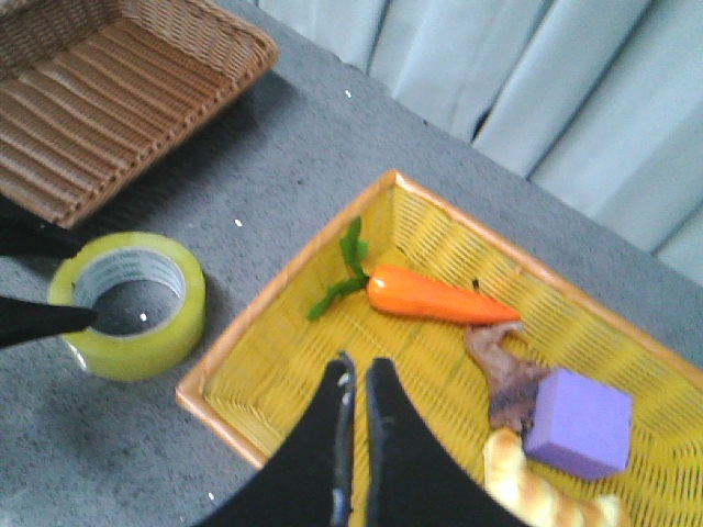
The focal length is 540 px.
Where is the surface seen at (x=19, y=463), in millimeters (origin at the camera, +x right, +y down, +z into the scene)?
(-233, 147, 375)

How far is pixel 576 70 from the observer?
1.699 feet

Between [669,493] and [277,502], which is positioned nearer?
[277,502]

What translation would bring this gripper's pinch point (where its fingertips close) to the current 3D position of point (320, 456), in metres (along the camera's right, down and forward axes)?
(-0.006, -0.003, -0.040)

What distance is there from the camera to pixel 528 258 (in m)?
0.478

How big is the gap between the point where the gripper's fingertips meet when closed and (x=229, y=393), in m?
0.298

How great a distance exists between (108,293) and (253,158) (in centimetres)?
20.1

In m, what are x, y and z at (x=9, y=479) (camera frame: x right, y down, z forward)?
(-0.236, 0.155, 0.368)

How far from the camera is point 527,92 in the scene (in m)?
0.551

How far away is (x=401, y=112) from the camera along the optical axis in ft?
2.150

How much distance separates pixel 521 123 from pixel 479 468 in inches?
14.00

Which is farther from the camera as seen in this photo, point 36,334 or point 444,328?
point 444,328

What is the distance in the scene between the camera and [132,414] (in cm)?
40.8

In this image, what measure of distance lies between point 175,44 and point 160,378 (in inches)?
15.36

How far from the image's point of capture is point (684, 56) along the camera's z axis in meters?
0.472

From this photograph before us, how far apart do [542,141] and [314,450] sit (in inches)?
22.65

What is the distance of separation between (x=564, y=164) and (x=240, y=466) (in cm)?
46.4

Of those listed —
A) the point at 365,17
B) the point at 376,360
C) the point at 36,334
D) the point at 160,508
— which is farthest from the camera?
the point at 365,17

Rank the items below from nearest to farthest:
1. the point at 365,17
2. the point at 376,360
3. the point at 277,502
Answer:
the point at 277,502
the point at 376,360
the point at 365,17

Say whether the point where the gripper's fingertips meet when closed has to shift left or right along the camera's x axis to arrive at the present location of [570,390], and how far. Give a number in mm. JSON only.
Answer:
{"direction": "right", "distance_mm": 166}

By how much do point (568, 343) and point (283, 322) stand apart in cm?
25.3

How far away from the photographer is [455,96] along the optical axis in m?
0.597

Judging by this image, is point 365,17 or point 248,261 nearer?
point 248,261

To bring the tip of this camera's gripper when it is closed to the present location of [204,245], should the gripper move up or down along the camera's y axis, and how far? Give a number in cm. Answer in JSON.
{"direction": "up", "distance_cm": 3.8}

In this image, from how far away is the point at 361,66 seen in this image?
67.6cm

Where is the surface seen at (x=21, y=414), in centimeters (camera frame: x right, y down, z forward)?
(-24.2, 11.7, 39.2)

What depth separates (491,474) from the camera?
16.21 inches
